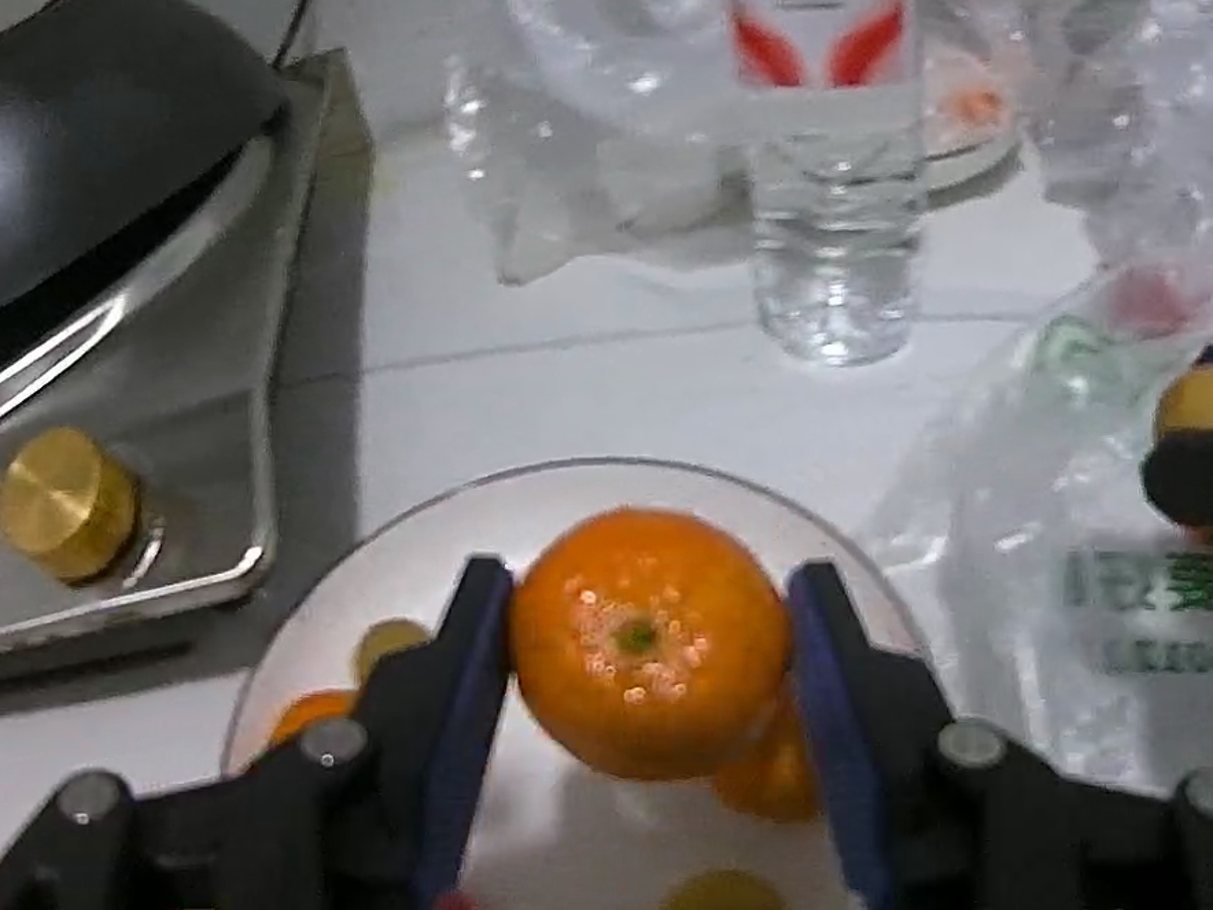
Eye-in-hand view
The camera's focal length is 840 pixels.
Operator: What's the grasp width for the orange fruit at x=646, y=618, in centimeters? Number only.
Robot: 3.7
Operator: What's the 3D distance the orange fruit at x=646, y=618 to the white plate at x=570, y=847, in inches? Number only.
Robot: 4.6
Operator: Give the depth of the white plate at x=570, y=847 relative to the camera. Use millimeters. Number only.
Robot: 181
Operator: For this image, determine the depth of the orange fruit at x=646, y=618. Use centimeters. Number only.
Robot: 10.2
